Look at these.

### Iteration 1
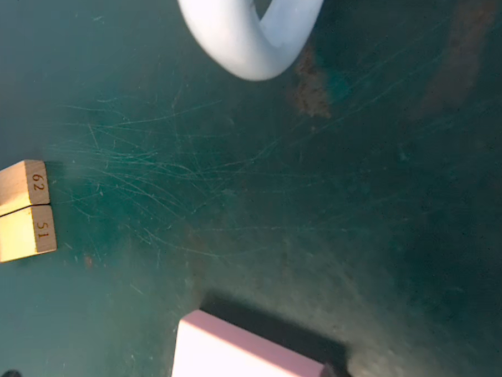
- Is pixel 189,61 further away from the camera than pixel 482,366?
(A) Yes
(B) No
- (A)
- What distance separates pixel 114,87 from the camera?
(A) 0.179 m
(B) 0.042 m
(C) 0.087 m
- (A)
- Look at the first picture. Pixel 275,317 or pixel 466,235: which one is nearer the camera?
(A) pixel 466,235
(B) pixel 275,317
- (A)
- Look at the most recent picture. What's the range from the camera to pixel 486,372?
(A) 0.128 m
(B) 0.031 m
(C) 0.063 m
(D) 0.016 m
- (A)

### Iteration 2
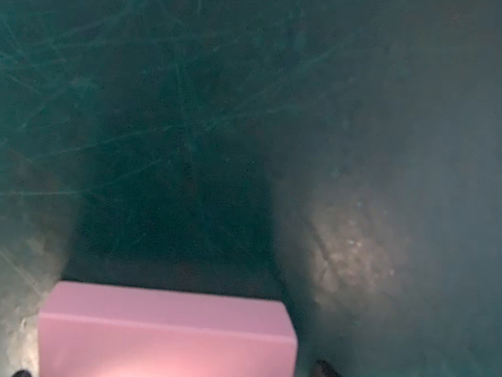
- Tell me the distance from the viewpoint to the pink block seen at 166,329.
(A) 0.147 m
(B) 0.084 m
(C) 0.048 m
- (B)
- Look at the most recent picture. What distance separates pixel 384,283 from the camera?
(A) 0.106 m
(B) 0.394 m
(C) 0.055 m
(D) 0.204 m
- (A)
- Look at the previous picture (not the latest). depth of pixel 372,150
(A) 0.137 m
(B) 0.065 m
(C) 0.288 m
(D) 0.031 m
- (A)
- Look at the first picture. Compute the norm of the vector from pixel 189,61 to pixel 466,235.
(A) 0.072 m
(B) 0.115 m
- (B)
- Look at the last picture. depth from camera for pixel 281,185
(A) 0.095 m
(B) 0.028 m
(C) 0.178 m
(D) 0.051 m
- (A)
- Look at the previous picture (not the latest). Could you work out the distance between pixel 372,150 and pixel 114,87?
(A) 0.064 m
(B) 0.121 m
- (B)
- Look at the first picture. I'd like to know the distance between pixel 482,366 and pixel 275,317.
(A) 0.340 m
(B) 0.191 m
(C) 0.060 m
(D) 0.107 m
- (C)
